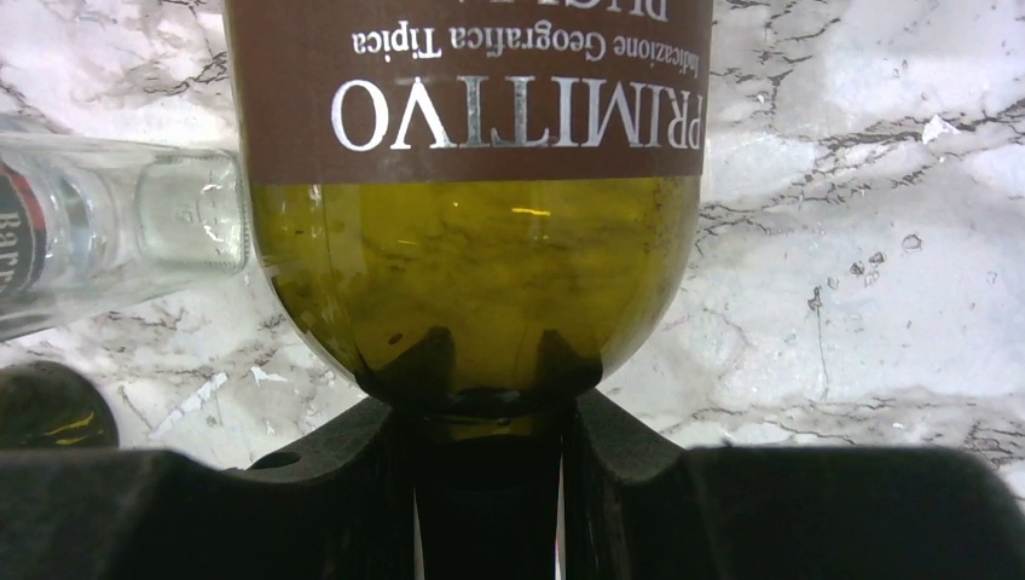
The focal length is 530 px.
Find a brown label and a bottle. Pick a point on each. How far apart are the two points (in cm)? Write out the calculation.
Brown label: pixel (400, 91), depth ≈ 5.8 cm
Bottle: pixel (164, 242), depth ≈ 20.1 cm
Offset in the image plane ≈ 12.3 cm
Depth offset = 20.1 − 5.8 = 14.3 cm
Straight-line distance = √(offset in the image plane² + depth offset²) = √(12.3² + 14.3²) = 18.9 cm
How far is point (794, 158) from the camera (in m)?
0.18
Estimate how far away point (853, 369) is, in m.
0.19
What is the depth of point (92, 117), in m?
0.22
